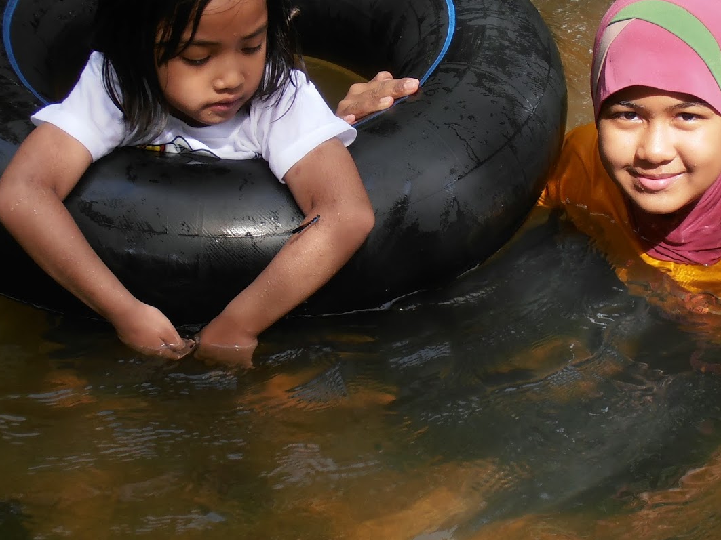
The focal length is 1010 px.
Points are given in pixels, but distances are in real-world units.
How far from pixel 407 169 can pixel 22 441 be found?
1.07m

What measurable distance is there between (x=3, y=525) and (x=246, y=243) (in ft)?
2.58

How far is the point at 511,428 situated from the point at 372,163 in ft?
2.34

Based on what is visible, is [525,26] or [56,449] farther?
[525,26]

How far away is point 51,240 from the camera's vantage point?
230 centimetres

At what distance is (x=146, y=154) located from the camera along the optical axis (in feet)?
8.12

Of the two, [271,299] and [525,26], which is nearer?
[271,299]

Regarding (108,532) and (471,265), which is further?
(471,265)

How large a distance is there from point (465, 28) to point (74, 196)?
3.86 ft

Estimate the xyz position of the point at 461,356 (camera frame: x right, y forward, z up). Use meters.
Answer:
(0.25, 2.50, -0.21)

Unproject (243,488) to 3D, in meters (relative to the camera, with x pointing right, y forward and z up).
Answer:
(-0.25, 2.14, -0.46)

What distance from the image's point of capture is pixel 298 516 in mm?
2071

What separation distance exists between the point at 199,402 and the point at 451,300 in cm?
73

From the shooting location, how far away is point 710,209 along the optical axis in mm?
2460

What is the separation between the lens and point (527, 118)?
263 cm

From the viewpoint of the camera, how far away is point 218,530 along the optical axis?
204cm

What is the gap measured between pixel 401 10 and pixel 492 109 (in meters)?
0.67

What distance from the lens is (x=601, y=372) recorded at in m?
2.42

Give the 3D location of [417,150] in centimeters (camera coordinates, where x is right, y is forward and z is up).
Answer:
(14, 247, 29)

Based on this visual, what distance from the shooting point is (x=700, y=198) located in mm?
2457

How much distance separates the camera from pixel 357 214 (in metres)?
2.32
